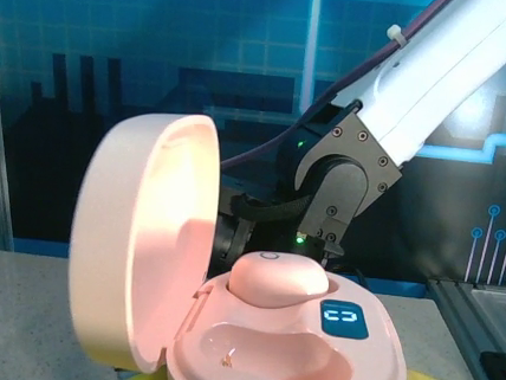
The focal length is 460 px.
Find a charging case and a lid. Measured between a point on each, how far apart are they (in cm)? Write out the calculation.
Charging case: at (285, 364), depth ~ 7.4 cm
Lid: at (122, 300), depth ~ 5.8 cm
Difference across the image ~ 2.4 cm
Depth difference = 7.4 - 5.8 = 1.6 cm
Distance = sqrt(difference across the image**2 + depth difference**2) = sqrt(2.4**2 + 1.6**2) = 2.9 cm
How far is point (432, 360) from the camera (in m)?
0.534
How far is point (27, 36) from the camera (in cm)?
68.2
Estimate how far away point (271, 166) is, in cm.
71.9
